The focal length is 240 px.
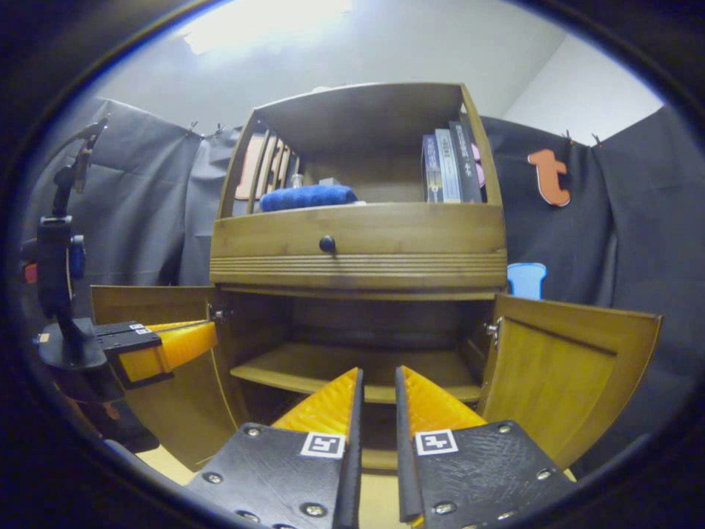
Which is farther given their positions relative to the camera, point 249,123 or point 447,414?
point 249,123

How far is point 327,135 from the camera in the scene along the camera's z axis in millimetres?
707

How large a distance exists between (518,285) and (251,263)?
782 mm

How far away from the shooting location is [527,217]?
0.671 meters

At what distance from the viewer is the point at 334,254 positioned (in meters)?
0.357

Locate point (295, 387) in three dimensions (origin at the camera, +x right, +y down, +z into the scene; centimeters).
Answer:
(-12.1, 27.5, 41.0)

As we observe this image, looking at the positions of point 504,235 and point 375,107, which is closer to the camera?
point 504,235

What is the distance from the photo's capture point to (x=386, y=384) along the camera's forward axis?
41.6 cm

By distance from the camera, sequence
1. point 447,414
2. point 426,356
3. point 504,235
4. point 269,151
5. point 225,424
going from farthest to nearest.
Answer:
point 269,151 > point 426,356 > point 225,424 > point 504,235 > point 447,414

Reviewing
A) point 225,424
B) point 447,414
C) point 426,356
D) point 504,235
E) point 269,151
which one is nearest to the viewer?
point 447,414

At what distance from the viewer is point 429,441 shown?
0.187ft

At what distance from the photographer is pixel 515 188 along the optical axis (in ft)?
2.280

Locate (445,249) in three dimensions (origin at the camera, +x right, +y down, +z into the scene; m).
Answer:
(0.132, -0.025, 0.319)

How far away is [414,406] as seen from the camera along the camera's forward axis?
0.297 feet

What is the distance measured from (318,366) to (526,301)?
18.46 inches

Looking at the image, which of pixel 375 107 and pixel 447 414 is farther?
pixel 375 107

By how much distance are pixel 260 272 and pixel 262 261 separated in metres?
0.020

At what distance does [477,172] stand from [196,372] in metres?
0.752

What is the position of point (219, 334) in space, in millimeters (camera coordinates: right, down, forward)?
(-282, 161, 424)

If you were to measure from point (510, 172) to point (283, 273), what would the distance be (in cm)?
88.7

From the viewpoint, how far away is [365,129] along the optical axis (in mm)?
666

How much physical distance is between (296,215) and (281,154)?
48.4cm

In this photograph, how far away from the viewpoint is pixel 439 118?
568 mm
